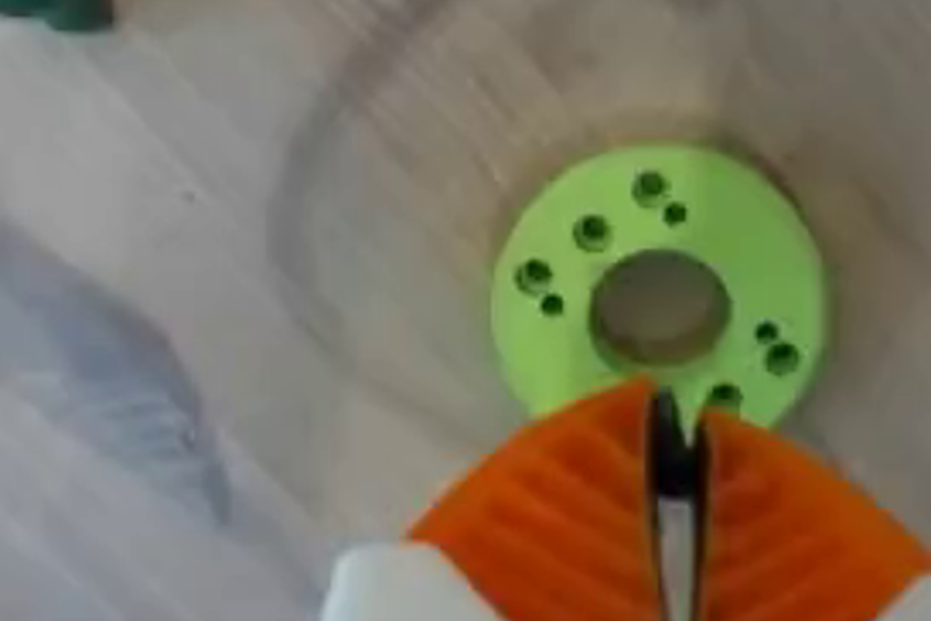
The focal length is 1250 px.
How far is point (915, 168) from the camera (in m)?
0.329
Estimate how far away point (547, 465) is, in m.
0.177
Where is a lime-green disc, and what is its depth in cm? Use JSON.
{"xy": [656, 199], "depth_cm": 31.7}
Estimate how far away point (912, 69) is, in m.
0.320
